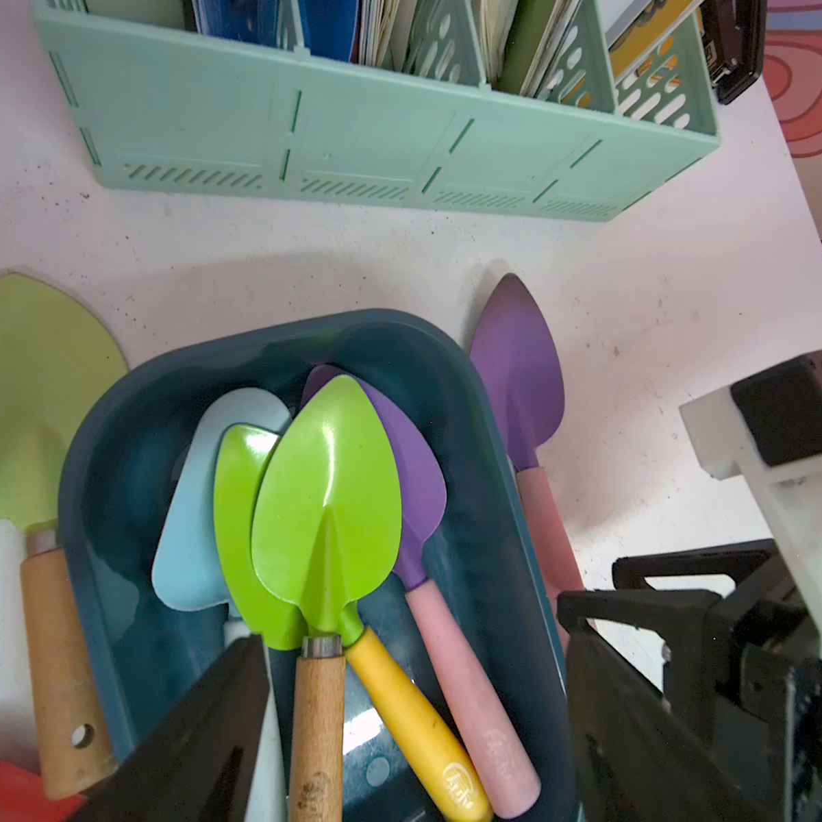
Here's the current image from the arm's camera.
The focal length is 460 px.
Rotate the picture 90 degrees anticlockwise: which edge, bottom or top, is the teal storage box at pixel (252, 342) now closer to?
bottom
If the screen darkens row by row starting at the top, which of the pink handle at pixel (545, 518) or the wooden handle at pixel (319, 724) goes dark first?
the pink handle
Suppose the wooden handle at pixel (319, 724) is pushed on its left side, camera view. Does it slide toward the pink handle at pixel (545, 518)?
yes
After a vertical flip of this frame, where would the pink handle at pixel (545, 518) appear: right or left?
right
